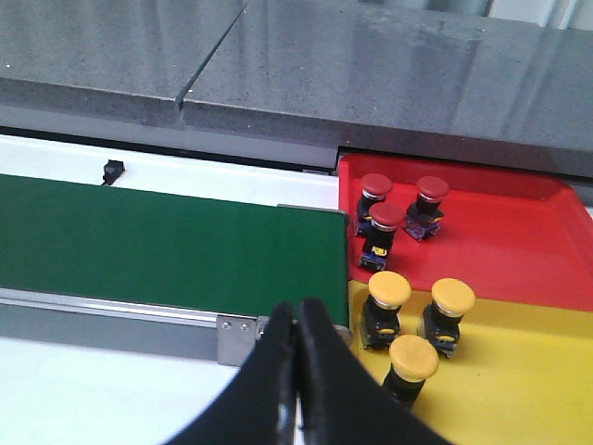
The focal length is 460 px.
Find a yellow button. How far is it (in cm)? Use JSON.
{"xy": [414, 357], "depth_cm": 35.4}
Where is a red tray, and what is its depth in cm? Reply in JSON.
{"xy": [515, 235], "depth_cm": 59.4}
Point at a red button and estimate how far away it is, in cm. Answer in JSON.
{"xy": [377, 184], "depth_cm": 52.9}
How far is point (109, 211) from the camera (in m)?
0.464
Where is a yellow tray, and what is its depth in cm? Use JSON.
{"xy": [515, 384], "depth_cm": 42.7}
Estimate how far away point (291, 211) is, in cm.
48.9
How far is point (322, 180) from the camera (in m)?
0.664
